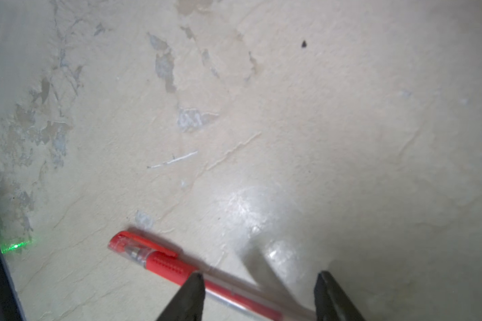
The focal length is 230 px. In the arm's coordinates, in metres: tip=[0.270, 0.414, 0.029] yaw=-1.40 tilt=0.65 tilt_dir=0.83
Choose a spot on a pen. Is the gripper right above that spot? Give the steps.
Pen: pixel (164, 263)
Spot straight below the gripper: (270, 273)
Offset right in the image ≈ -0.058 m
Offset up in the image ≈ -0.002 m
Image right, in the arm's axes = (cos(yaw), sin(yaw)) = (cos(-1.40), sin(-1.40)) = (0.170, -0.985)
Image up, in the arm's axes = (-sin(yaw), cos(yaw)) = (0.985, 0.170)
Move = offset right × image right + offset up × image up = -0.058 × (0.170, -0.985) + (-0.002) × (0.985, 0.170) = (-0.012, 0.057) m
New position = tip + move = (0.270, 0.414) + (-0.012, 0.057) = (0.258, 0.471) m
Length of the move = √((-0.012)² + 0.057²) = 0.058 m
Lined up (within 0.02 m)? 0.058 ≥ 0.02, so no
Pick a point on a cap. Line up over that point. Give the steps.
Cap: pixel (130, 246)
Spot straight below the gripper: (270, 273)
Offset right in the image ≈ -0.089 m
Offset up in the image ≈ 0.002 m
Image right, in the arm's axes = (cos(yaw), sin(yaw)) = (cos(-1.40), sin(-1.40)) = (0.170, -0.985)
Image up, in the arm's axes = (-sin(yaw), cos(yaw)) = (0.985, 0.170)
Move = offset right × image right + offset up × image up = -0.089 × (0.170, -0.985) + 0.002 × (0.985, 0.170) = (-0.013, 0.088) m
New position = tip + move = (0.270, 0.414) + (-0.013, 0.088) = (0.257, 0.502) m
Length of the move = √((-0.013)² + 0.088²) = 0.089 m
Already lined up (within 0.02 m)? 0.089 ≥ 0.02, so no
